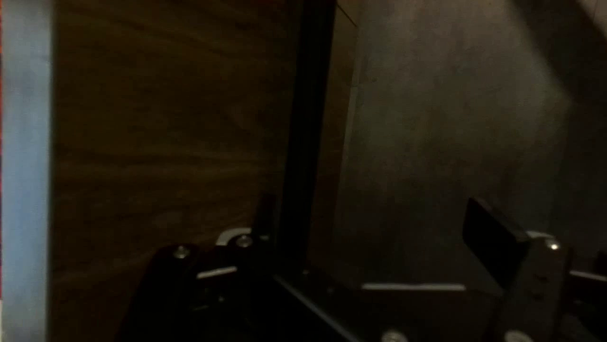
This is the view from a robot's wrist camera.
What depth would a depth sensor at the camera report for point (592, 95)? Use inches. 27.4 inches.
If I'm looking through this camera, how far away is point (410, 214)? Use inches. 33.4 inches.
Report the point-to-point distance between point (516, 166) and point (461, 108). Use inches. 6.8 inches.
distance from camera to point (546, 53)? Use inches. 28.4 inches.
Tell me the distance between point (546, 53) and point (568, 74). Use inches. 2.4 inches.
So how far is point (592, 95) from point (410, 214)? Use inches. 17.1 inches.
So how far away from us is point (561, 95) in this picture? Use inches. 28.2 inches.
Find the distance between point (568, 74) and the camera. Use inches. 28.0 inches.
